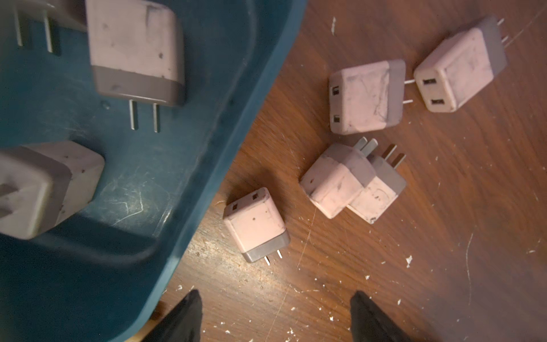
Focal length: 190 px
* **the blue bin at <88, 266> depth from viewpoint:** 0.150 m
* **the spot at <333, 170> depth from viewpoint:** 0.130 m
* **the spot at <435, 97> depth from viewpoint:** 0.152 m
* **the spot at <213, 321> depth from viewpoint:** 0.201 m
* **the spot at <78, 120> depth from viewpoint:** 0.125 m
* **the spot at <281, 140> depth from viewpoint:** 0.156 m
